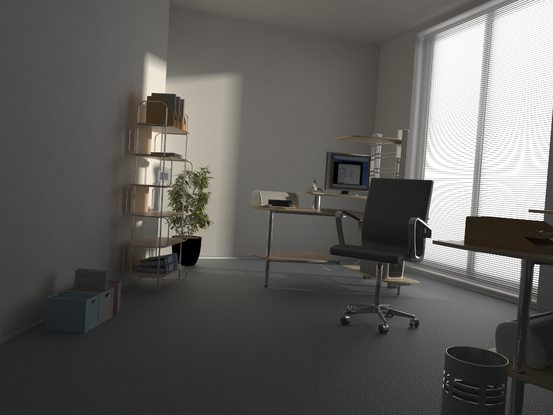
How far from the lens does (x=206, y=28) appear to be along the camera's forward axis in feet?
19.0

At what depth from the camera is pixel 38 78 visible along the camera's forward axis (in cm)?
278

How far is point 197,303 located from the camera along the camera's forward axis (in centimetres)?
367

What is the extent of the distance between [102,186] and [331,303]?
2.04m

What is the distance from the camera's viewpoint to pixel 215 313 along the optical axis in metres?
3.43

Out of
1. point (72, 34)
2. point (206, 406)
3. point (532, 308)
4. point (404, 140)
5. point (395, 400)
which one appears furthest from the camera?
point (404, 140)

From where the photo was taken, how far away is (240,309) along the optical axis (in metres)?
3.56

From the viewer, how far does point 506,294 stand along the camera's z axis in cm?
449

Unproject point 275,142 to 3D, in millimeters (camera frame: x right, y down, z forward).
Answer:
(-10, -836, 6202)

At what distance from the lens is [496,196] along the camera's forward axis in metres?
4.72

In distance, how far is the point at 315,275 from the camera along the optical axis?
5208 millimetres

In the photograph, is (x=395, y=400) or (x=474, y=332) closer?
(x=395, y=400)

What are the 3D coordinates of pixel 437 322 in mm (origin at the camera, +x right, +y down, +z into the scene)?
(1188, 850, 3530)

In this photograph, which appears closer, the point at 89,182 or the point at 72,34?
the point at 72,34

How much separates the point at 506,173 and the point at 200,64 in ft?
12.0

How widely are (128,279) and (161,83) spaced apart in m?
1.94

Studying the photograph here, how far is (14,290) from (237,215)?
3.54 metres

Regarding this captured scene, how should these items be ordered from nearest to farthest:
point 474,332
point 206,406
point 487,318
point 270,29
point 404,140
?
point 206,406 → point 474,332 → point 487,318 → point 404,140 → point 270,29

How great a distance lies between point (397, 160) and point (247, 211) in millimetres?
2164

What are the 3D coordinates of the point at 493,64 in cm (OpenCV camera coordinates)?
(220, -145, 485)

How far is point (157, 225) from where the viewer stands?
14.9ft

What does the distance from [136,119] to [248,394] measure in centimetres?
287

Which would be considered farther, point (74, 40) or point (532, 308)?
point (532, 308)
